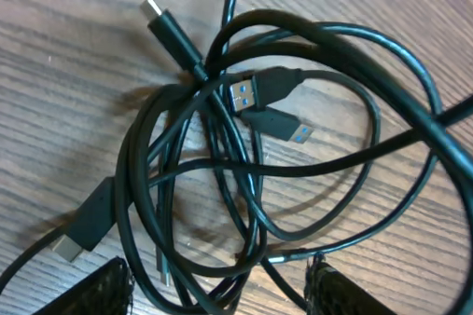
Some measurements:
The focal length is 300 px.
depth of the connector @ (276, 124) Answer: Looks like 6.7 in.
What's the actual width across the connector @ (276, 124)? Answer: Around 0.6 in across.
